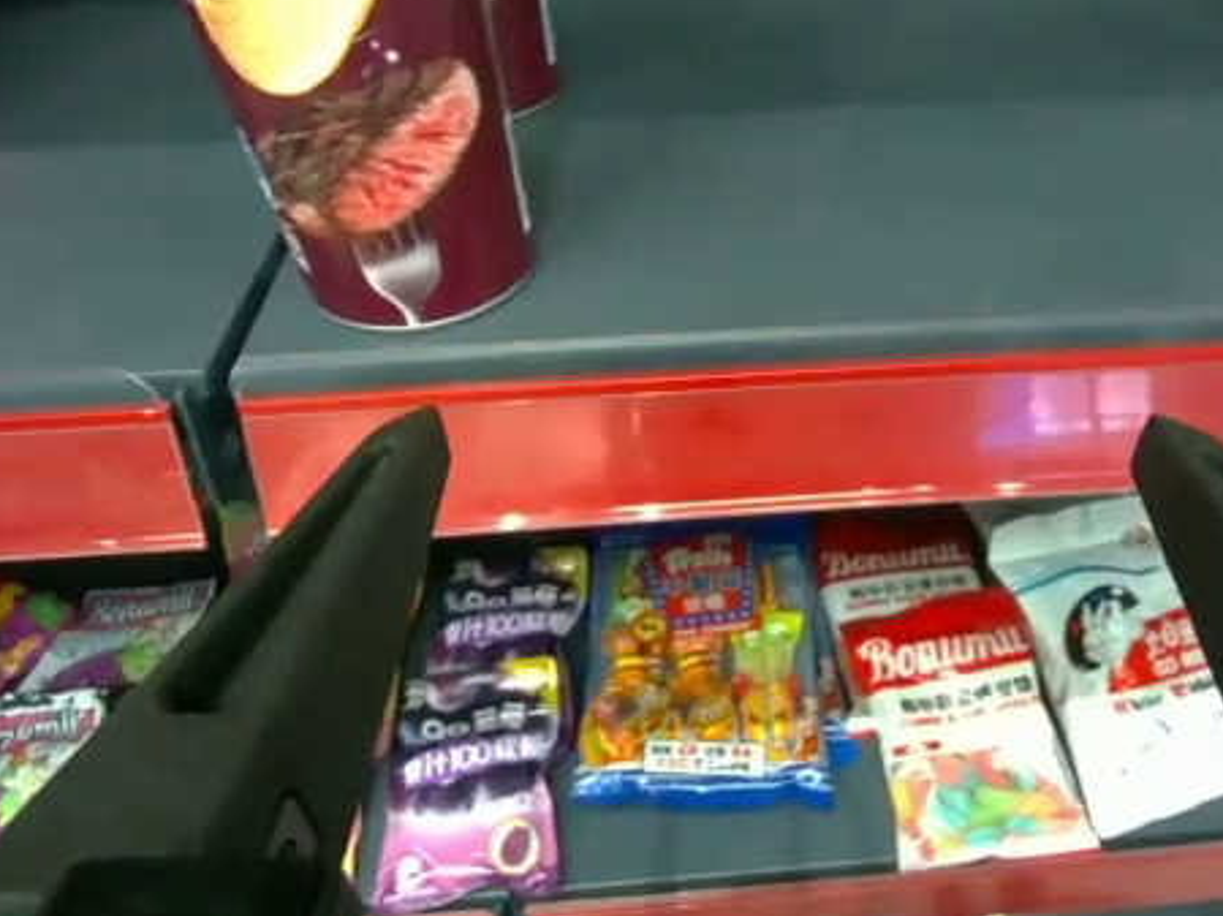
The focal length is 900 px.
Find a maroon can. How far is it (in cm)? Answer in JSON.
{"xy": [354, 58], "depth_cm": 19.6}
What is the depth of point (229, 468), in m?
0.245
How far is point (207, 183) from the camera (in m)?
0.308
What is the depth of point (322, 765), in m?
0.087
